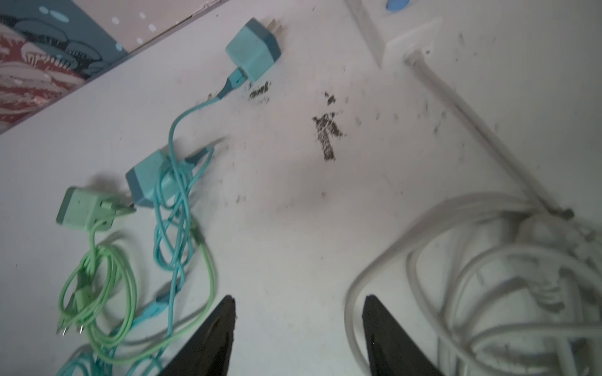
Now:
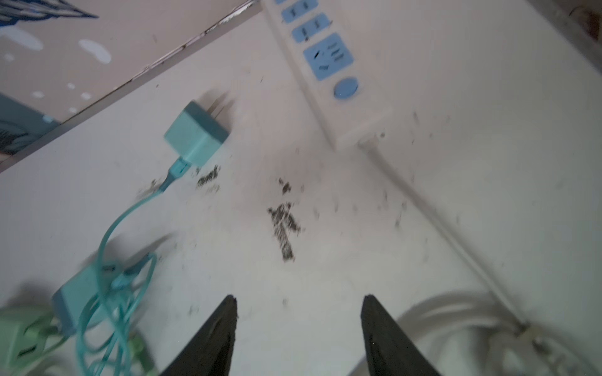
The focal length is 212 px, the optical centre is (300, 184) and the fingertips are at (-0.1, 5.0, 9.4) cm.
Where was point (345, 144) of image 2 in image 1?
[392, 57]
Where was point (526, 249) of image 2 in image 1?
[563, 154]
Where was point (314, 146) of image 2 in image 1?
[361, 64]
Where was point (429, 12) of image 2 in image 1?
out of view
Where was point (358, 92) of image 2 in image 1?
[409, 4]
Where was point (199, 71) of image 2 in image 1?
[257, 1]
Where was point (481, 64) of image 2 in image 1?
out of view
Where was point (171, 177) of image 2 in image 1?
[229, 85]
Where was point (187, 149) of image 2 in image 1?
[247, 59]
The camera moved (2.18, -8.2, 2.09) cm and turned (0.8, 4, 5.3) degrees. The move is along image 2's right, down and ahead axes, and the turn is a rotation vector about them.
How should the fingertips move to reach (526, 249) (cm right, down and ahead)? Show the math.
Same point in image 1: (563, 154)
Lens distortion: small
Corrected for the turn = (563, 154) rotated by (-0.8, -4, -5.3) degrees = (524, 138)
Disparity in y = 138 − 249 = -111 px
Pixels from centre = 138 − 184 = -46 px
Depth = (focal length × move down − pixels from centre × move ahead) / disparity = (212 × (-8.2) − (-46) × 2.09) / (-111) = (-1738.4 − (-96.14)) / (-111) = -1642.26 / (-111) = 14.8 cm
Right of the camera ≈ 15.9 cm
Down from the camera ≈ 4.3 cm
Offset = (right, down, depth) − fingertips = (15.9, 4.3, 14.8) − (-0.1, 5.0, 9.4) = (16.0, -0.7, 5.4) cm
Would closing now pinch that exact spot? no
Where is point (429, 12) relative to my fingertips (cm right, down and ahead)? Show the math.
Same point in image 1: out of view, so can't triangulate
Depth ≈ 20.4 cm
Right of the camera ≈ 12.5 cm
Down from the camera ≈ -15.6 cm
Offset = (right, down, depth) − fingertips = (12.5, -15.6, 20.4) − (-0.1, 5.0, 9.4) = (12.6, -20.6, 11.0) cm
Would closing now pinch that exact spot? no
